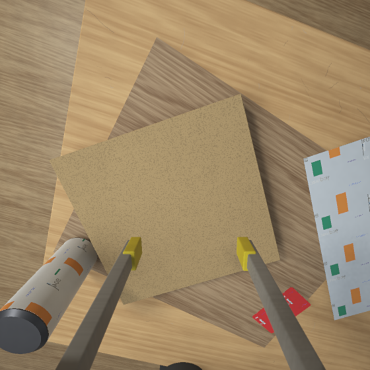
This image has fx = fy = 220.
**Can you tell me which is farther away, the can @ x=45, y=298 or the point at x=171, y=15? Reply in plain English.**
The point at x=171, y=15 sits farther back.

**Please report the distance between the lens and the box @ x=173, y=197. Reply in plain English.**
The depth is 27 centimetres.

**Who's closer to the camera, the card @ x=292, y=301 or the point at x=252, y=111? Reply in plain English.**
It's the point at x=252, y=111.

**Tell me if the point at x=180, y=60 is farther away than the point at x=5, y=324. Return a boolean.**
true

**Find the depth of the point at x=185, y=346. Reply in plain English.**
39 centimetres, roughly.

